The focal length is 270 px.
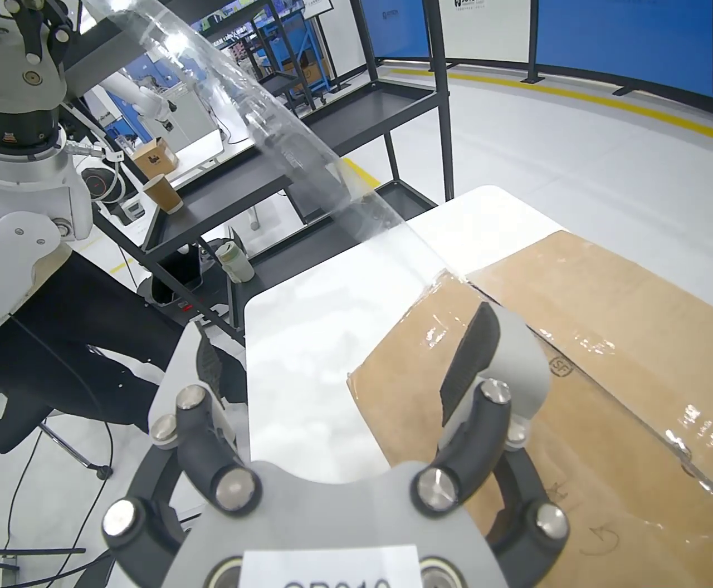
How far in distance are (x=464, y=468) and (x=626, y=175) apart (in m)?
1.864

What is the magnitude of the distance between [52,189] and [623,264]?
0.504 metres

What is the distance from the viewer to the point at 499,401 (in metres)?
0.072

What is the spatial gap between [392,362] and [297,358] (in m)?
0.260

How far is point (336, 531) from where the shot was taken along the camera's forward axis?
0.176 feet

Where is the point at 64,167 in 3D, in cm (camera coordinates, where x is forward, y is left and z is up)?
(23.9, 27.0, 11.8)

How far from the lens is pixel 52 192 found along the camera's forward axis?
0.238 metres

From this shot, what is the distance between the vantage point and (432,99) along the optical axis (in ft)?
1.856

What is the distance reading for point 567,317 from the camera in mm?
181

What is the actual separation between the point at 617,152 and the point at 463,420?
2.043m

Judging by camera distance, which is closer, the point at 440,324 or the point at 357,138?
the point at 440,324

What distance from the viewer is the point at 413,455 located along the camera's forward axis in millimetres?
171

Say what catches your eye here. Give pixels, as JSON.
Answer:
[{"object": "tape", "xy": [289, 150]}]

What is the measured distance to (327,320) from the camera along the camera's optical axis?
47.0cm

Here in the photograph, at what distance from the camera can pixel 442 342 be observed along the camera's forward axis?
0.670 ft

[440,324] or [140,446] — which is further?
[140,446]

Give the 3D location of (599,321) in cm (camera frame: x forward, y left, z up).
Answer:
(17.3, -17.2, -2.2)

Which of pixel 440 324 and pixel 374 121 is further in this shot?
pixel 374 121
